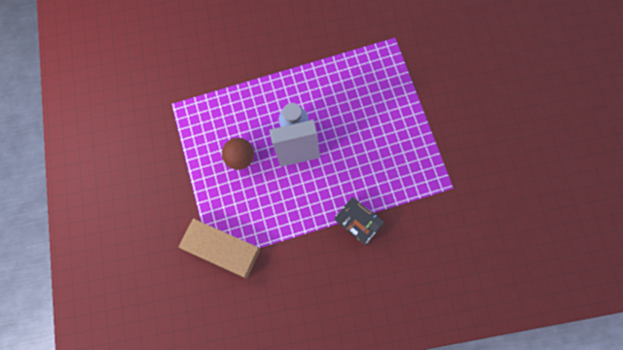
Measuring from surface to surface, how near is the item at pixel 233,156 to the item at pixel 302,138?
4 cm.

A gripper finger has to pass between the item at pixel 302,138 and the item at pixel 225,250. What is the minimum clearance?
15 cm.

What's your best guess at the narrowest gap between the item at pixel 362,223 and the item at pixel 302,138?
9 cm.

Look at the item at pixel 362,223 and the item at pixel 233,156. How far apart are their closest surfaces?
17 cm.

